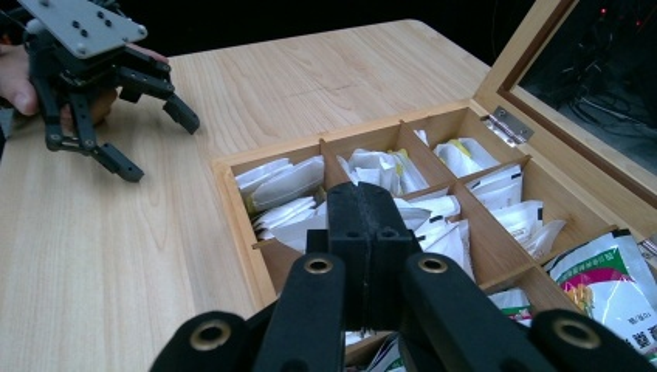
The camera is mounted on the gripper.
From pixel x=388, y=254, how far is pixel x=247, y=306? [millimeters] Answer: 190 millimetres.
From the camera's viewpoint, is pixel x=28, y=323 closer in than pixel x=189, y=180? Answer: Yes.
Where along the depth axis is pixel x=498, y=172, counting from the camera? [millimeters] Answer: 240 millimetres.
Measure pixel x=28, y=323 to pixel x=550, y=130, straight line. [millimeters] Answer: 392 millimetres.
